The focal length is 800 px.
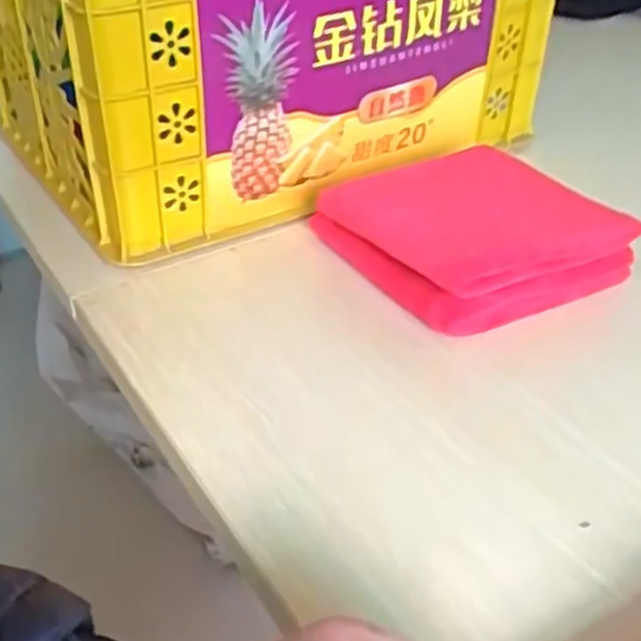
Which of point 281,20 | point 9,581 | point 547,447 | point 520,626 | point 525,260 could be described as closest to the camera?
point 9,581

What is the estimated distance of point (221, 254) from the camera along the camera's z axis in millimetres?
655

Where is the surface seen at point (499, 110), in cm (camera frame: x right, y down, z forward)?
(18.2, -21.5, 82.7)

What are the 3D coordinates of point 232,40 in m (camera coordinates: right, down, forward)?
(-0.066, -0.210, 0.584)

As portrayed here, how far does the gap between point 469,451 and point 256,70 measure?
334 millimetres

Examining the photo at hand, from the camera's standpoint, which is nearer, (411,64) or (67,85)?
(67,85)

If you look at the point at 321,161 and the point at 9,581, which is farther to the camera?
the point at 321,161

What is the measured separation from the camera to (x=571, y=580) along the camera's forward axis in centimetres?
40.1

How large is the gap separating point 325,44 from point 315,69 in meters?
0.021

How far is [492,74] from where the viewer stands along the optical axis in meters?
0.791

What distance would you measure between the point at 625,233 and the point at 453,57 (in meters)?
0.249

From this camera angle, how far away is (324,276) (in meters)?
0.627

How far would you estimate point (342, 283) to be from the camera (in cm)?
61.5

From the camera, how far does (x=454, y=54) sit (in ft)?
2.417

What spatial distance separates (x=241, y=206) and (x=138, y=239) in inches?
3.78

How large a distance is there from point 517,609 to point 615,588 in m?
0.048

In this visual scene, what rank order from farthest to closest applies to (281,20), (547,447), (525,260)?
(281,20)
(525,260)
(547,447)

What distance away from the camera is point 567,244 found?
56.8 centimetres

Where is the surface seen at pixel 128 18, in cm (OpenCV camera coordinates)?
(-13.4, -21.2, 53.8)

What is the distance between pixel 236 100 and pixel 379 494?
1.072ft

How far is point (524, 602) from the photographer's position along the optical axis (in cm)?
39.1

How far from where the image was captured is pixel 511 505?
17.15 inches

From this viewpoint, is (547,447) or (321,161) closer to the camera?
(547,447)
